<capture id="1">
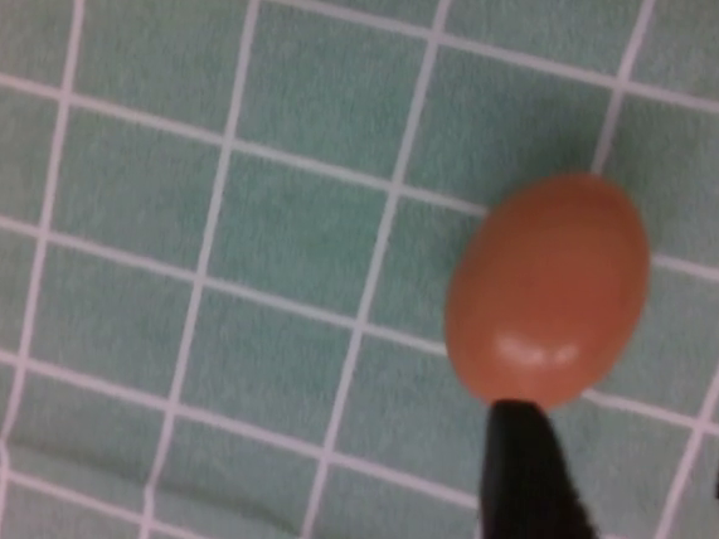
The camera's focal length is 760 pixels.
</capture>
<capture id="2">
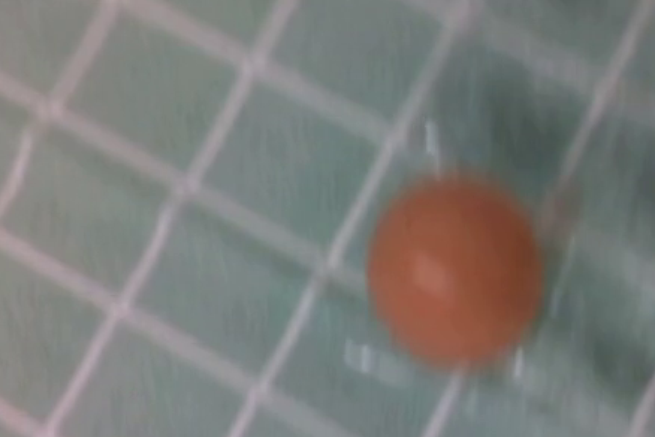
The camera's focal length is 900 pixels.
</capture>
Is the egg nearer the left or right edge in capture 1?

right

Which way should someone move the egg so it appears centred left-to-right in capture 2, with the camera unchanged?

left

